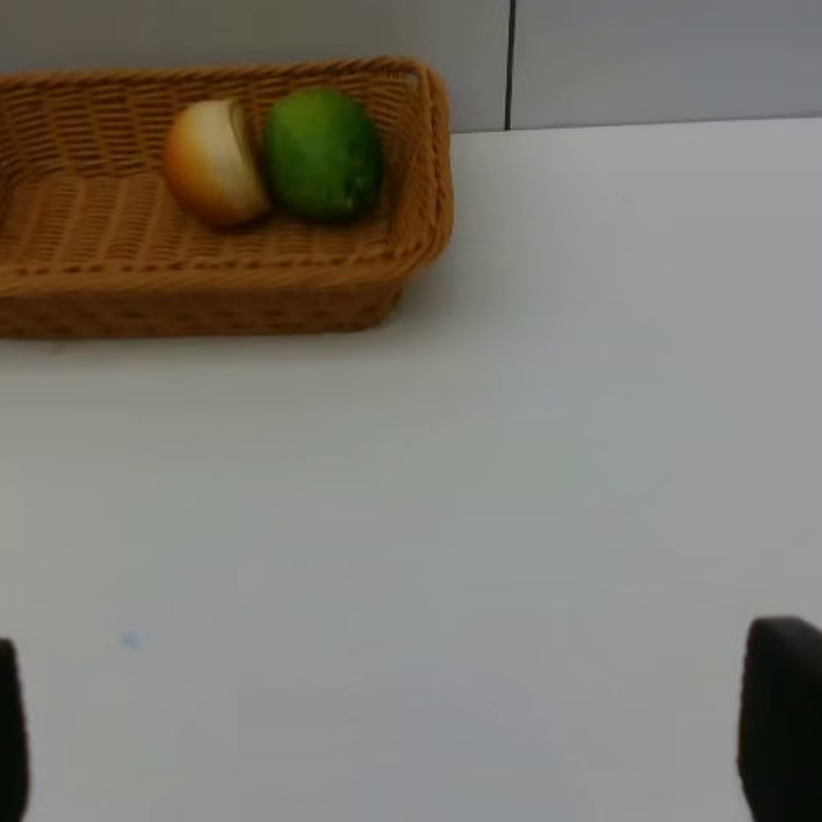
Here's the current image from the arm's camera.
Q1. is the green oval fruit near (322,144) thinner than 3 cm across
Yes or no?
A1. No.

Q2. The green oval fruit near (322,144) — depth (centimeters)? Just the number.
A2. 54.7

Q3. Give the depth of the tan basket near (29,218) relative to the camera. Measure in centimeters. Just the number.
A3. 60.9

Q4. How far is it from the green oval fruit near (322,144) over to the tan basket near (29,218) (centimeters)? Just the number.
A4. 18.6

